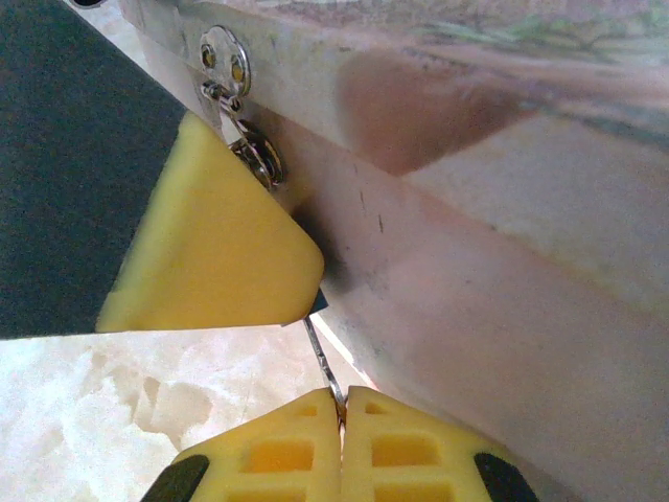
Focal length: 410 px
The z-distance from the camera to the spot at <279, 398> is 0.18 m.
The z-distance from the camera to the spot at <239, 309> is 0.07 m.
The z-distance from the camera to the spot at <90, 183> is 0.06 m.
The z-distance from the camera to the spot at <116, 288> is 0.06 m.
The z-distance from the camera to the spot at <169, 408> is 0.19 m.
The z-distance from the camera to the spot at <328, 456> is 0.06 m.
